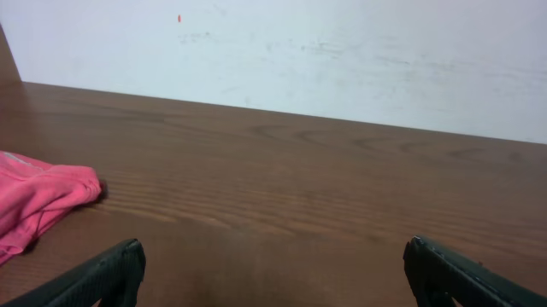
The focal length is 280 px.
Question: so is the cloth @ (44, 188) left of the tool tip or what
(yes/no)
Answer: Yes.

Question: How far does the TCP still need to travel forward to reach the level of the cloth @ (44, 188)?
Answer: 0.168 m.

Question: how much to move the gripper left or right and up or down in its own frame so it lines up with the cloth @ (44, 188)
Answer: 0.238 m left, 0.085 m down.

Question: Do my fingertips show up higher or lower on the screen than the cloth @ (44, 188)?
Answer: Lower.

